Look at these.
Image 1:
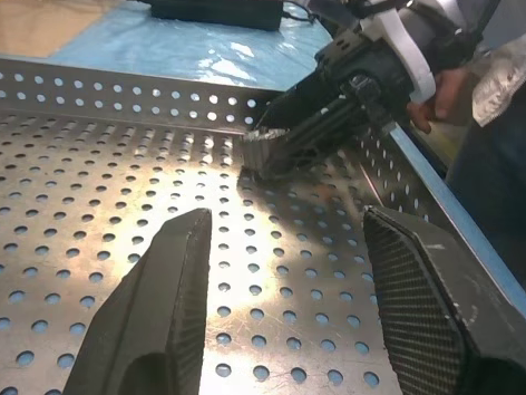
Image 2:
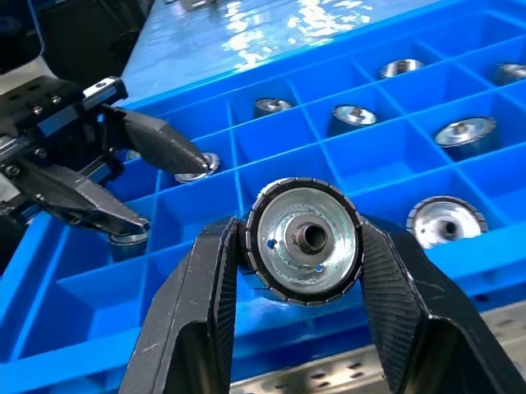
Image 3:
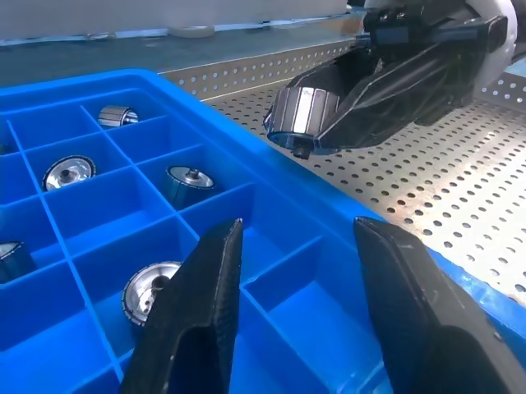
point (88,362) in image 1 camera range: 6.3 cm
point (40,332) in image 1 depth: 17.1 cm
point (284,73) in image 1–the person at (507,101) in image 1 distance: 36.2 cm
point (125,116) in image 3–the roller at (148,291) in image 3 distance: 17.3 cm
